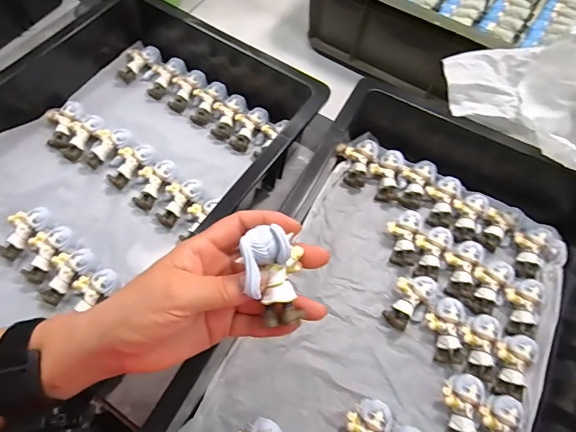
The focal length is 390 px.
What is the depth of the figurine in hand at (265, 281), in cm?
24.0
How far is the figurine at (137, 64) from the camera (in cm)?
55.6
